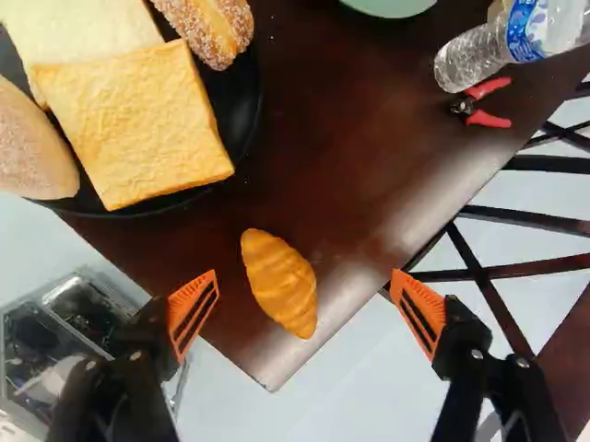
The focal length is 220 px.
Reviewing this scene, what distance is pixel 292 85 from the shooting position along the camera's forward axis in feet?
0.774

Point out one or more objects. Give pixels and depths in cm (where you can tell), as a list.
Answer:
- water bottle (503,45)
- croissant (281,282): 21.6 cm
- black plate (241,114): 21.4 cm

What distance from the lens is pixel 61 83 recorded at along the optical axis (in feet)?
0.493

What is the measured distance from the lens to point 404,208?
0.298 m

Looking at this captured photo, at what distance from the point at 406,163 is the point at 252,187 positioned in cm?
20.1

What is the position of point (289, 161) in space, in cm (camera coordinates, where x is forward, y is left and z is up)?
(24.5, 1.6, 7.5)

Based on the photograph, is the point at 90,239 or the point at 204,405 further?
the point at 204,405

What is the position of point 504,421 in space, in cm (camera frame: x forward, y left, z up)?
(9.1, -8.8, -8.4)

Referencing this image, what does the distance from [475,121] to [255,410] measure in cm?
137.1

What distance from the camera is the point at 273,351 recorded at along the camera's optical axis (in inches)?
10.61

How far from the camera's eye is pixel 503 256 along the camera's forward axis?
1414 millimetres

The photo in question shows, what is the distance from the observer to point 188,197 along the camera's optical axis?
20.4 centimetres

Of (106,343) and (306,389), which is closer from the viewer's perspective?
(106,343)

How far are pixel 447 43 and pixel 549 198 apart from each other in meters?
1.958

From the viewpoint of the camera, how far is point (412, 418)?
1400mm

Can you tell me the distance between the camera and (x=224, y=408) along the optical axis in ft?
3.344

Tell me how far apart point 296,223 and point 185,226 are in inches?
4.55

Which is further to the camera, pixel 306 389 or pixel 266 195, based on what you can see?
pixel 306 389
